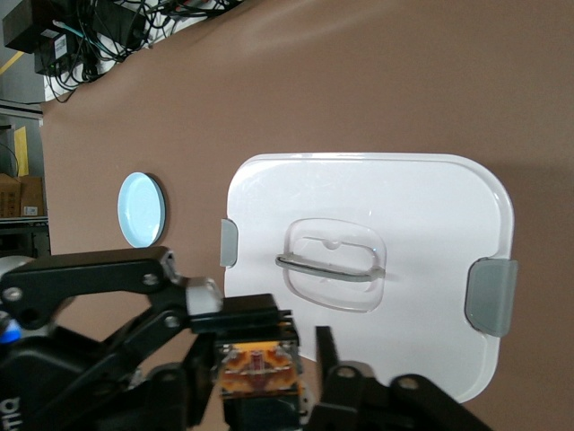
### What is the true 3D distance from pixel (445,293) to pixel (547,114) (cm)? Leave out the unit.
24.6

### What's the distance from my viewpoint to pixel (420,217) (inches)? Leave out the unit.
12.6

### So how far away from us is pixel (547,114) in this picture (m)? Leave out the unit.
0.384

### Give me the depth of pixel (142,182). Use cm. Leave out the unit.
82.9

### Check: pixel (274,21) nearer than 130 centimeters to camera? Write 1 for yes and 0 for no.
1

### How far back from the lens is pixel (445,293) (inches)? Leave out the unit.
12.3

